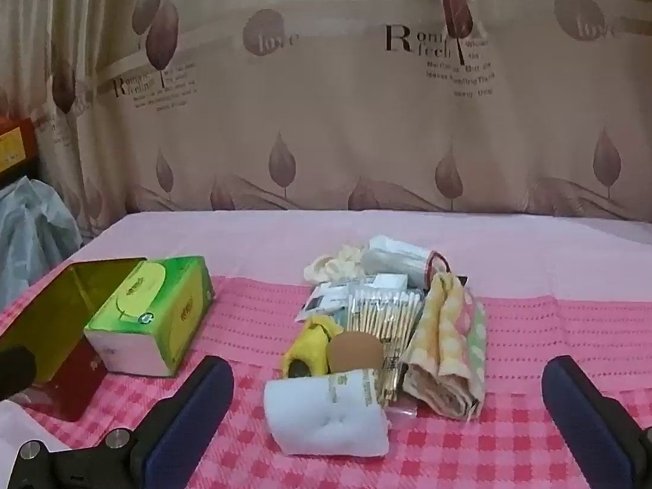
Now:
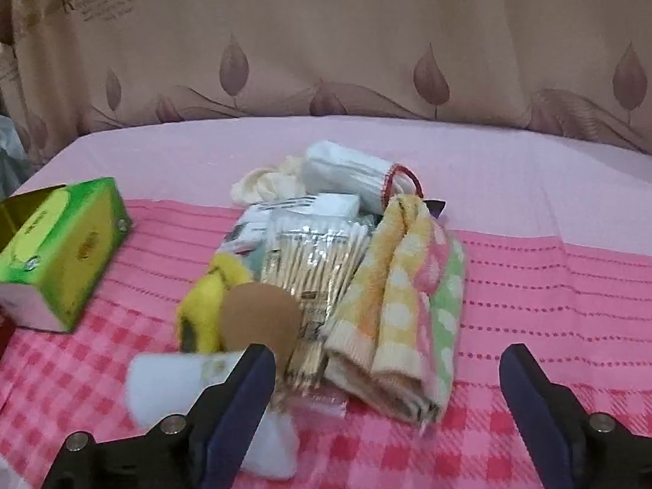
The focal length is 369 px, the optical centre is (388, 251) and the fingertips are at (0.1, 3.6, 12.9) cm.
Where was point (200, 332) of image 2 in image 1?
[314, 365]
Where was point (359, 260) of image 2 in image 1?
[417, 316]
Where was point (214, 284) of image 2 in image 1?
[319, 334]
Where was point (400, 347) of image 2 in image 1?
[454, 361]
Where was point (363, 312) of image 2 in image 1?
[428, 344]
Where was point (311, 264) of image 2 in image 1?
[384, 320]
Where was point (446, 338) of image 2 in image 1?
[479, 363]
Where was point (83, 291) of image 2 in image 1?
[183, 345]
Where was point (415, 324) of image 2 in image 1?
[461, 350]
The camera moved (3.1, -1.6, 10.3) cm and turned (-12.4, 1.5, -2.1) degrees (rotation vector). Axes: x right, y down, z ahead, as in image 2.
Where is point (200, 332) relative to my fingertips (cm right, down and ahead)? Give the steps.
Same point in image 1: (314, 365)
Lens distortion: too large to triangulate
Estimated depth ≈ 16.8 cm
Right of the camera ≈ -9.6 cm
Down from the camera ≈ 4.2 cm
Offset = (right, down, depth) - fingertips = (-9.6, 4.2, 16.8) - (0.1, 3.6, 12.9) = (-9.7, 0.6, 3.9) cm
Between the fingers? no
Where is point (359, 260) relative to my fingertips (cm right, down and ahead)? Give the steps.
Same point in image 1: (417, 316)
Lens distortion: small
Without the rotation = (417, 316) rotated by (12.4, -1.5, 2.1) degrees = (406, 236)
Parallax in x = 406 - 359 = 47 px
Pixels from centre = 406 - 388 = 18 px
Depth = (focal length × move right - pixels from centre × move ahead) / parallax = (369 × 3.1 - 18 × 10.3) / 47 = (1143.9 - 185.4) / 47 = 958.5 / 47 = 20.4 cm
Right of the camera = (x - centre x) × depth / focal length = (359 - 388) × 20.4 / 369 = -1.6 cm
Down from the camera = (y - centre y) × depth / focal length = (260 - 251) × 20.4 / 369 = 0.5 cm
Offset = (right, down, depth) - fingertips = (-1.6, 0.5, 20.4) - (0.1, 3.6, 12.9) = (-1.7, -3.1, 7.5) cm
Between the fingers? no
